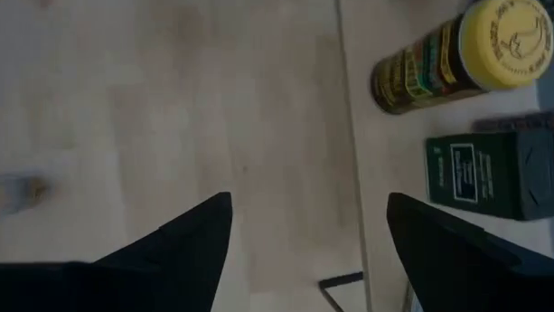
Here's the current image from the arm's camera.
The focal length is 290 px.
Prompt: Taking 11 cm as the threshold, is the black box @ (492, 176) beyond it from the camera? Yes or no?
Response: yes

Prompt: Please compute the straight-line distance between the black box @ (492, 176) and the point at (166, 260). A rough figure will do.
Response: approx. 22 cm

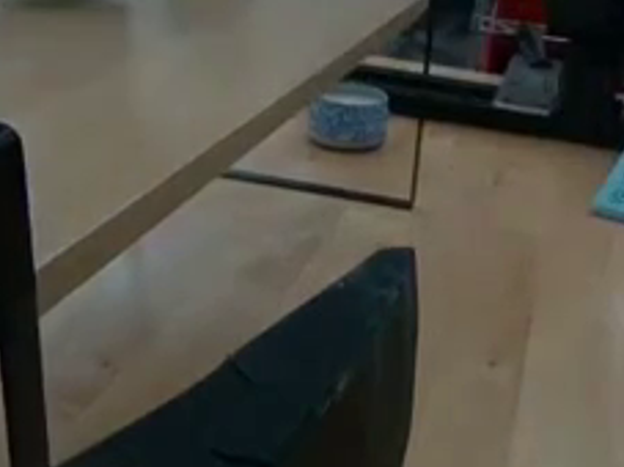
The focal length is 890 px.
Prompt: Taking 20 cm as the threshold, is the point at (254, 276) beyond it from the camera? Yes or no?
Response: yes

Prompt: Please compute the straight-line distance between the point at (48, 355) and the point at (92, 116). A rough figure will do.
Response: approx. 17 cm

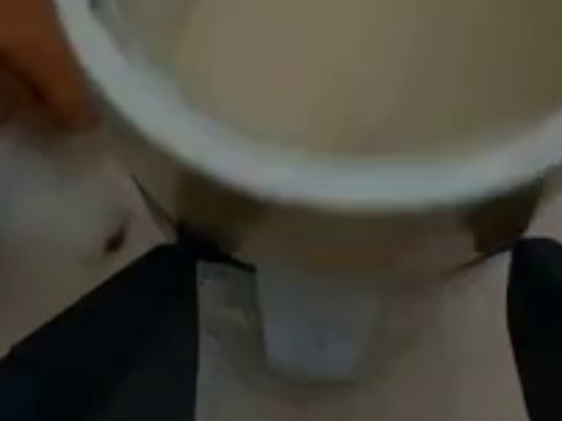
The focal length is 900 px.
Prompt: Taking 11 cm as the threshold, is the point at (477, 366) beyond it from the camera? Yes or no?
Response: yes

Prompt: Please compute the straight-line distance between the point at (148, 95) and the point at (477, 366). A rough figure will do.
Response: approx. 12 cm

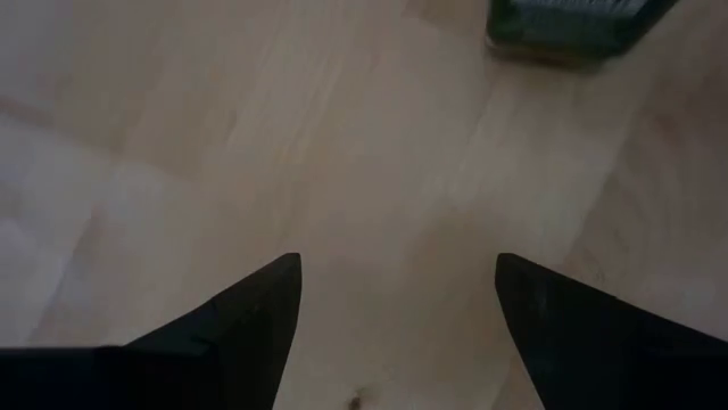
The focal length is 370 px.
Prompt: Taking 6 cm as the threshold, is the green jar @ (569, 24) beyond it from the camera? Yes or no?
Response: yes

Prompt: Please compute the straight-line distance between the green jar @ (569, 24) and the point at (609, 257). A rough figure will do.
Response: approx. 7 cm

